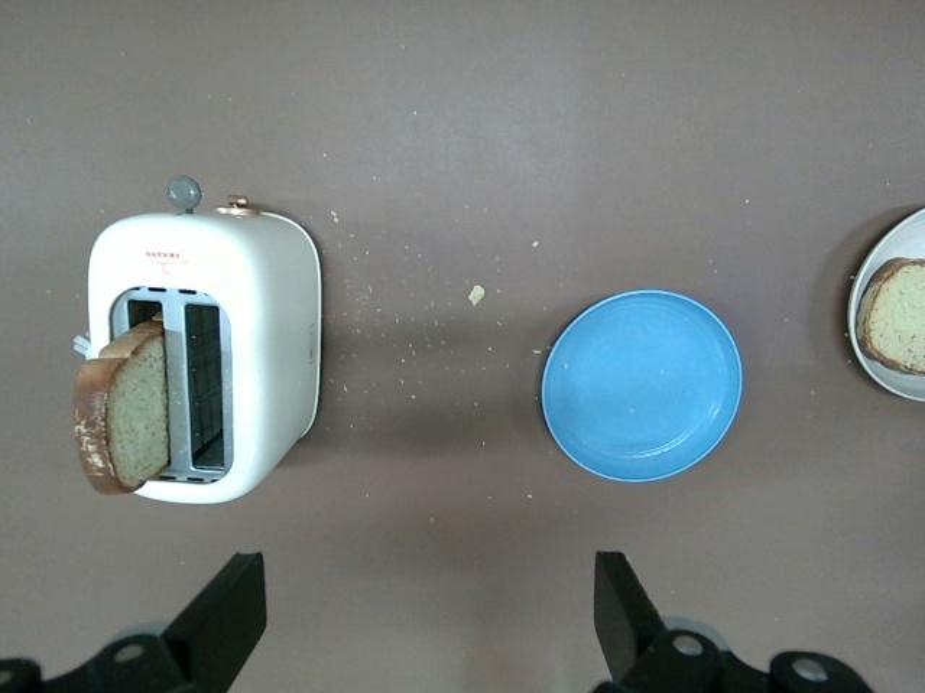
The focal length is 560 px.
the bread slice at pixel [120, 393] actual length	104 mm.
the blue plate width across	199 mm.
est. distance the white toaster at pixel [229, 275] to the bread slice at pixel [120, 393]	104 mm.
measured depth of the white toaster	393 mm.
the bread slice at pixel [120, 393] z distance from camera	359 mm.
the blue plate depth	565 mm.
